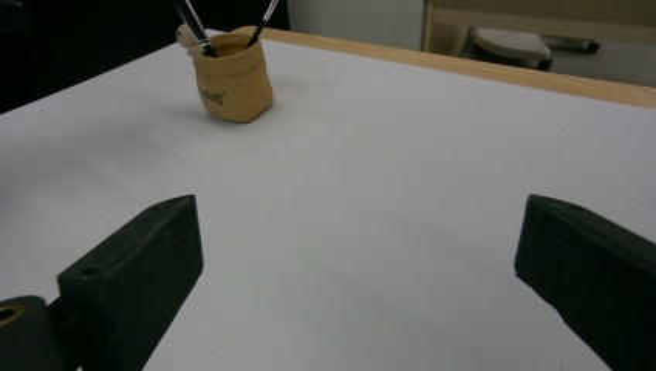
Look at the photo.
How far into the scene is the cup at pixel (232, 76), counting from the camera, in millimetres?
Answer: The distance between the lens and the cup at pixel (232, 76) is 343 millimetres.
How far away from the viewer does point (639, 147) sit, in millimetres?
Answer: Measured from the camera, point (639, 147) is 289 millimetres away.
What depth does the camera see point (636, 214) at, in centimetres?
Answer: Along the camera's viewing axis, point (636, 214) is 23.8 centimetres out.
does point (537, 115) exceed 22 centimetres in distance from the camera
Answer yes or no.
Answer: yes
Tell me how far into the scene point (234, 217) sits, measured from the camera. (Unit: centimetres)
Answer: The distance from the camera to point (234, 217) is 27.3 centimetres.
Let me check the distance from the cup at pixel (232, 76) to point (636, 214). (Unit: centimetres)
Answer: The 3D distance between the cup at pixel (232, 76) and point (636, 214) comes to 35.9 centimetres.
